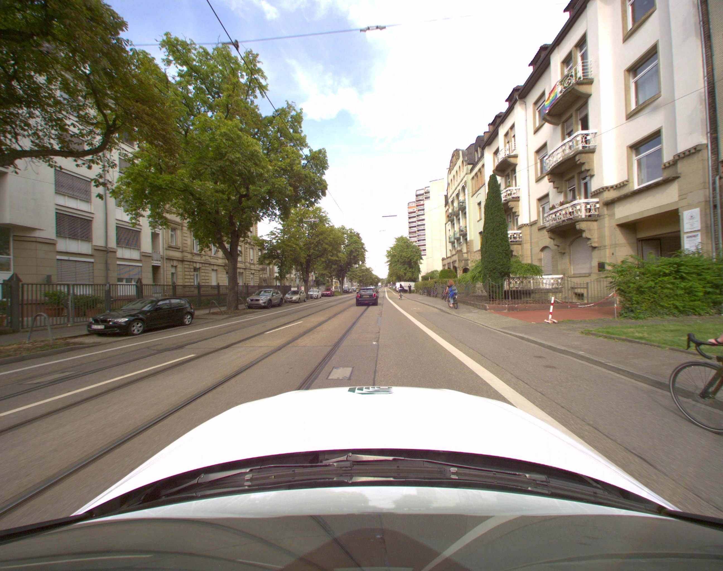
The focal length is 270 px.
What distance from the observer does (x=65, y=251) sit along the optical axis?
1775 centimetres

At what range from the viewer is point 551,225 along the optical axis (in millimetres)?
18389

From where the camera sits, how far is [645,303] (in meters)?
8.88

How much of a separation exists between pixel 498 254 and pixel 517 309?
324 cm

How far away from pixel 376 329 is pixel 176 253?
2651cm

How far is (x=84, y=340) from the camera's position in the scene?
9722mm

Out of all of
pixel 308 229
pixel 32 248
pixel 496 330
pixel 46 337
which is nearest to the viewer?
pixel 496 330

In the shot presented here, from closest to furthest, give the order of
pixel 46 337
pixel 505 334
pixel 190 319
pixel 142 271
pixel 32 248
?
pixel 505 334 < pixel 46 337 < pixel 190 319 < pixel 32 248 < pixel 142 271

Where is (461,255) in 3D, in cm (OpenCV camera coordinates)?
(1194, -354, 3410)

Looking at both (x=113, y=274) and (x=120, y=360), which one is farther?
(x=113, y=274)

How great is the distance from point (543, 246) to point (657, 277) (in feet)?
36.4

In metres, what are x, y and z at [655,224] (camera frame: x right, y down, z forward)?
(12.69, -2.58, 11.89)

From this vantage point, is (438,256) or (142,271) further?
(438,256)

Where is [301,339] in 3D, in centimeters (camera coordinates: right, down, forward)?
(-191, 160, 795)

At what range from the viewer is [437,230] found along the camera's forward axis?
6285cm

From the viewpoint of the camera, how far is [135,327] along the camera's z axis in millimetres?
10673

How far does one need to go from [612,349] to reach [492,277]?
385 inches

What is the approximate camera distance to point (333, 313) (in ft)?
50.6

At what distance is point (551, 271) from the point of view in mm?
18816

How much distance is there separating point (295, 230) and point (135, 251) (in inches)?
615

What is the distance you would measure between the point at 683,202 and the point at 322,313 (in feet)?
52.9

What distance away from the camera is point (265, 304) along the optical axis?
2219 cm
